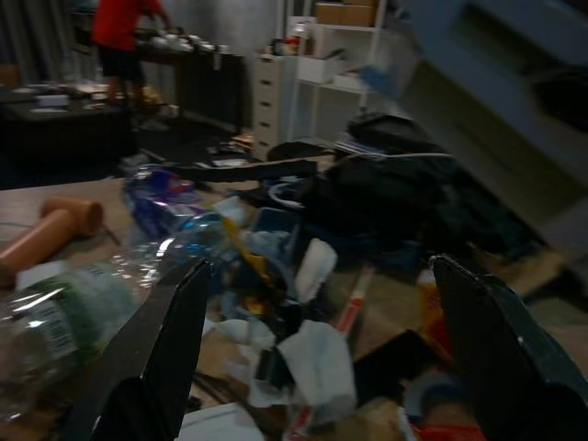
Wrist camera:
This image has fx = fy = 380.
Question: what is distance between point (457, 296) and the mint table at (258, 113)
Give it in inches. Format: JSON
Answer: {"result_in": null}

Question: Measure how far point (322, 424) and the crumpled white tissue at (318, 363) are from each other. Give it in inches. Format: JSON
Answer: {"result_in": 1.4}

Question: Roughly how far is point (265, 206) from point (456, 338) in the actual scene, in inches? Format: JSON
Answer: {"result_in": 14.2}

